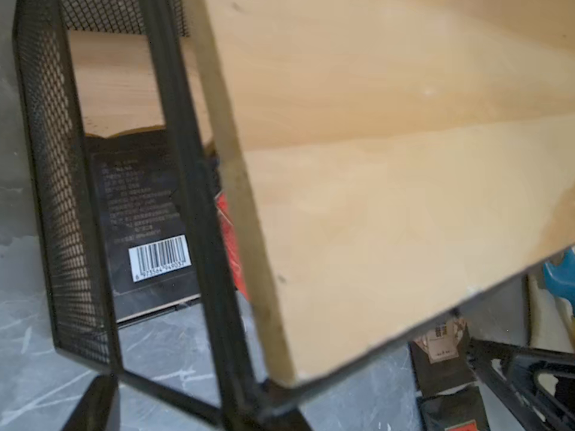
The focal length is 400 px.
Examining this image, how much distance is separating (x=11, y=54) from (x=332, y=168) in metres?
0.20

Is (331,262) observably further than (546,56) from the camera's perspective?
No

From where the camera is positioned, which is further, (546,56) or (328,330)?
(546,56)

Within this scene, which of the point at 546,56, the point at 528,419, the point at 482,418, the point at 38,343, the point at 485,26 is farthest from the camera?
the point at 482,418

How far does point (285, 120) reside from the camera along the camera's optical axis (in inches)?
2.93

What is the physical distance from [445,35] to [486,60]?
0.68 inches

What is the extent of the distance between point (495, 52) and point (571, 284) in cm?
43.7

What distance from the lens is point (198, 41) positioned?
0.225 ft

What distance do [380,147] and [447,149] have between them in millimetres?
23

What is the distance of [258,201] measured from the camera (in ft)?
0.22

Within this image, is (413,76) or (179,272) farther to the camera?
(179,272)

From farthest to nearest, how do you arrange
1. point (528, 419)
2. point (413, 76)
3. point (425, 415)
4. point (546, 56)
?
point (425, 415) > point (528, 419) > point (546, 56) > point (413, 76)

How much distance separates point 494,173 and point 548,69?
5.7 cm

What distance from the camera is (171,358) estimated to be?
22.3cm

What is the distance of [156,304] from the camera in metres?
0.20

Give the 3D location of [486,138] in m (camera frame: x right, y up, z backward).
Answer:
(0.048, 0.019, -0.117)

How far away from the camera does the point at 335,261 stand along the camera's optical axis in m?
0.08

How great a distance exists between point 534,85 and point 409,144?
0.212 feet

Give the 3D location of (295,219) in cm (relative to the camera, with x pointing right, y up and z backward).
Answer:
(0.1, 0.0, -7.3)

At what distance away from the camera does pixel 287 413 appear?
0.07m

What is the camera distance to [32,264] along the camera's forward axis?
7.02 inches

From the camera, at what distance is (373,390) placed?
325 mm

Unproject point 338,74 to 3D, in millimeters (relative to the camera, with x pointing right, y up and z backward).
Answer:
(10, 28, -86)
